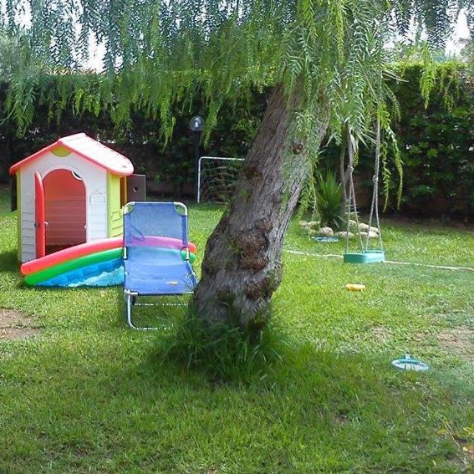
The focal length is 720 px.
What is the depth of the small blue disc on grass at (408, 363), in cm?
428.9
